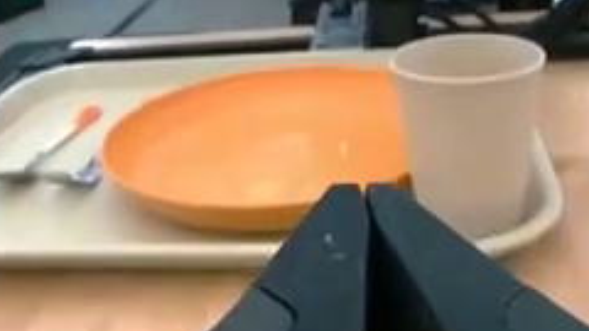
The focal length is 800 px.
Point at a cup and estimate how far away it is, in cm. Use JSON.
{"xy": [469, 128], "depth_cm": 40.8}
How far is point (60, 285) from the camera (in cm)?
46.0
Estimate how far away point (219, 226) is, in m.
0.470
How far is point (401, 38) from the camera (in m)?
0.746
